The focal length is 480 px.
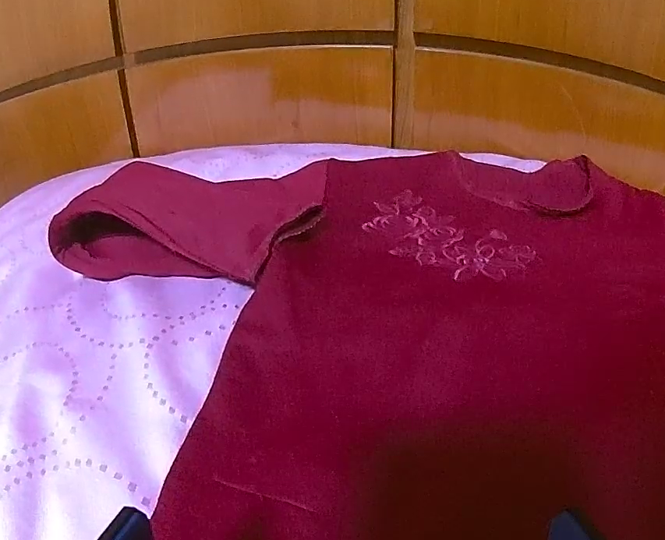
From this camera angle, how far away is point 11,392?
24.1 centimetres

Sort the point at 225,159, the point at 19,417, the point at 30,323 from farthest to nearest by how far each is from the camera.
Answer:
the point at 225,159, the point at 30,323, the point at 19,417

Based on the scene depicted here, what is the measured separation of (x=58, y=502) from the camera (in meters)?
0.179

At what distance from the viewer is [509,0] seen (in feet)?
1.552

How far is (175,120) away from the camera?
25.32 inches

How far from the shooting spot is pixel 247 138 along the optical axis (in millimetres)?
643

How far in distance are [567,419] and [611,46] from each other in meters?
0.493

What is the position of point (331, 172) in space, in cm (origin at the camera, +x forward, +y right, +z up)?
(44.1, -0.1, 9.1)

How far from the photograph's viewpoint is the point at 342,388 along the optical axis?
9.13 inches

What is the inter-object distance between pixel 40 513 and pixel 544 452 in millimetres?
240

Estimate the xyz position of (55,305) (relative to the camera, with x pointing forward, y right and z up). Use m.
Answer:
(0.314, -0.205, -0.017)

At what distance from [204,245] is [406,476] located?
0.208 meters

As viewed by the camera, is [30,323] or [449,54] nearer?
[30,323]

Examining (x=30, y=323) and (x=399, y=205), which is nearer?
(x=30, y=323)

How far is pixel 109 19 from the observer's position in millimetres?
561

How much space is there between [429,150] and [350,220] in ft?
0.905

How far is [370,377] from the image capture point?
0.237m

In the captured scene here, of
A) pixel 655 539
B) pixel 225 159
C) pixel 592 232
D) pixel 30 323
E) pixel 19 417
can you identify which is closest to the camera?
pixel 655 539

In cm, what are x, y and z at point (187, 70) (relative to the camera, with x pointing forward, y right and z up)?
(59.9, -19.4, 28.2)

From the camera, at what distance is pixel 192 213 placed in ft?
1.135

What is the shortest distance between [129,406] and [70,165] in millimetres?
636

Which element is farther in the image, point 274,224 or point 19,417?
point 274,224

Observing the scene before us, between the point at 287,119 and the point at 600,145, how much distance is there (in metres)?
0.407
